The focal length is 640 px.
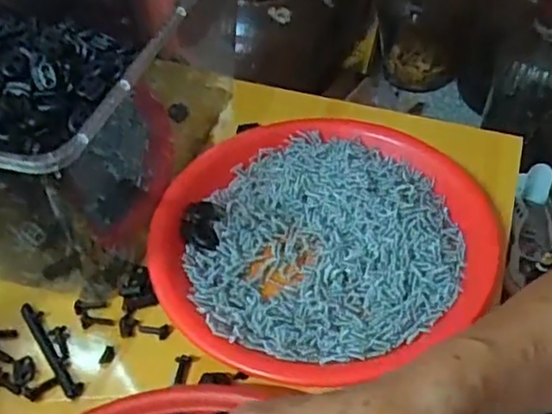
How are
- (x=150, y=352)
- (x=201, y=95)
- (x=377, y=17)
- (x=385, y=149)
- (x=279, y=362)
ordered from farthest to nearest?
(x=377, y=17) > (x=201, y=95) > (x=385, y=149) > (x=150, y=352) > (x=279, y=362)

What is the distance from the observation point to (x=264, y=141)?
1.673 ft

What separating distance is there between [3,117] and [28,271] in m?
0.109

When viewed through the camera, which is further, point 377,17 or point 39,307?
point 377,17

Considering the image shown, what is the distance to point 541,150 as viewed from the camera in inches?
48.26

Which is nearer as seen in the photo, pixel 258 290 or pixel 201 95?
pixel 258 290

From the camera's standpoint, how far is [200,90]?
567 mm

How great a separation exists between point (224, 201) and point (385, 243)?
0.415 feet

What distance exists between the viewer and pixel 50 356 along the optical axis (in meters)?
0.402

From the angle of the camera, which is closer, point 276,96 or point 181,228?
point 181,228

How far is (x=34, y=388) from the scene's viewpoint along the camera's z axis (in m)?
0.388

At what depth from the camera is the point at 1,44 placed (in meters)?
0.531

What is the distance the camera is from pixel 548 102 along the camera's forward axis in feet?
3.723

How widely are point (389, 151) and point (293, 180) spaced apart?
0.278ft

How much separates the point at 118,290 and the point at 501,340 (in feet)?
0.835

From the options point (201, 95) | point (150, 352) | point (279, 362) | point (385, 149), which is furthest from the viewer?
point (201, 95)

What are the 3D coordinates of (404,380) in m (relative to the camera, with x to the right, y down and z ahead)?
(0.053, 0.071, 0.253)

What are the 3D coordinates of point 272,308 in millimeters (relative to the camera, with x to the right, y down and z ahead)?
(-1, 64, 401)

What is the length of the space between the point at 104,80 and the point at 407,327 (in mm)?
290

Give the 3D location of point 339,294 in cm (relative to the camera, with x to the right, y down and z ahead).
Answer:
(4.2, 5.7, 41.2)

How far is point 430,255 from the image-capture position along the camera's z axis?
0.415m

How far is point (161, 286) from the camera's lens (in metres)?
0.405

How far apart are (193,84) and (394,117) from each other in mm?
177
